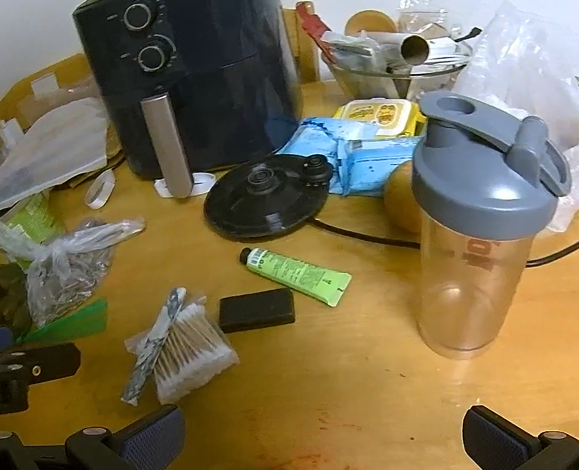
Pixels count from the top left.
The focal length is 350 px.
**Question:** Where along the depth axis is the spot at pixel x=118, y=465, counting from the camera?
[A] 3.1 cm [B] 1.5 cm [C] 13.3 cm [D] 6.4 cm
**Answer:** D

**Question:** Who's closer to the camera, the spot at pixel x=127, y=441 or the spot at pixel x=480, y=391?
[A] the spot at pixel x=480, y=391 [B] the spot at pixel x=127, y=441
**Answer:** B

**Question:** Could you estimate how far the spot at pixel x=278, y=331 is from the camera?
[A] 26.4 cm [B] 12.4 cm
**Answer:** A

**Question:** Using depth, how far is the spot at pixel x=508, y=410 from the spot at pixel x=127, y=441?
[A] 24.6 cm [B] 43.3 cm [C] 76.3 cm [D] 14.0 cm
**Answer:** A

